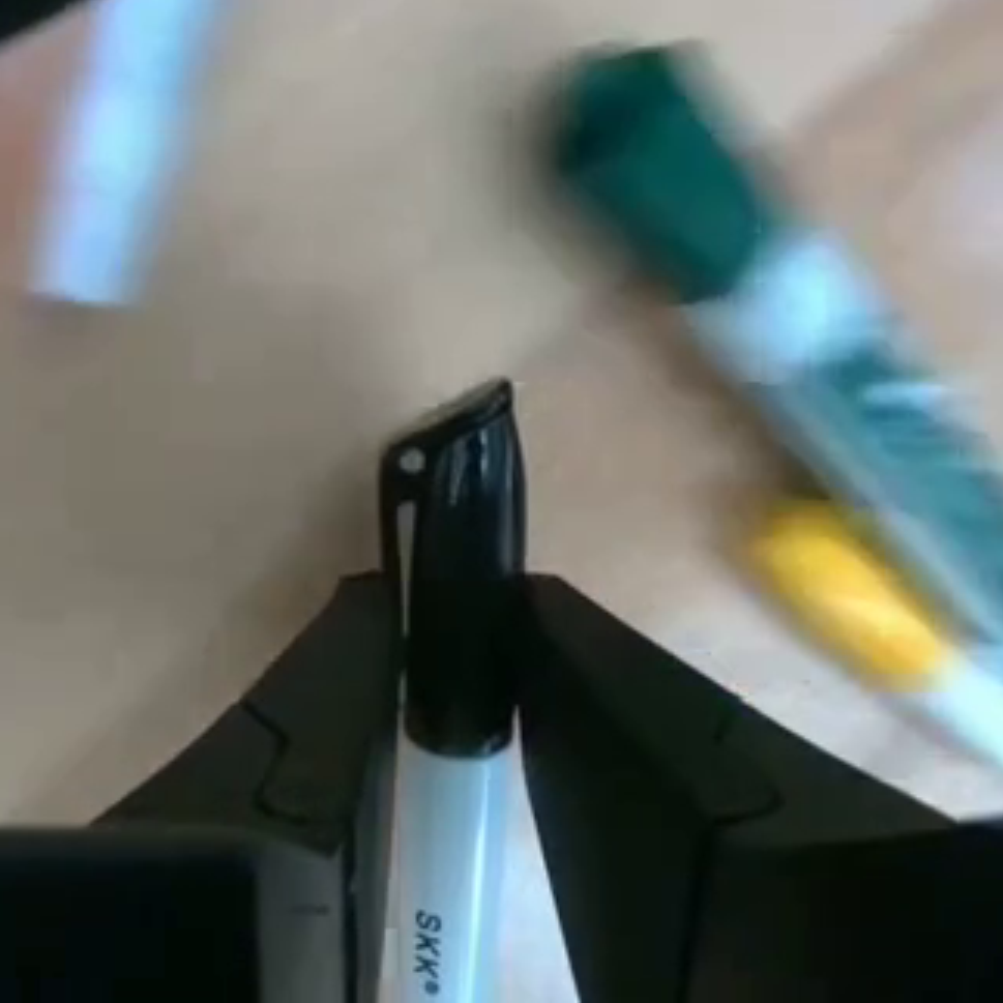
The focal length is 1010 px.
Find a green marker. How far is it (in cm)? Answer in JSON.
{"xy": [793, 324], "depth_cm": 11.3}
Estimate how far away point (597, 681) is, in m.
0.079
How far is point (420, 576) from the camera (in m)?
0.097
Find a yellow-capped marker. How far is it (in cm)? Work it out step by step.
Location: (855, 603)
Edges: (888, 690), (944, 636)
Size in pixels = √((944 - 888)² + (690 - 636)²) = 78 px
Actual size ≈ 1.1 cm
Distance from the camera = focal length · actual size / size in pixels = 1010 · 1.1 / 78 = 14.2 cm
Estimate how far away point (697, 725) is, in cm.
7.1
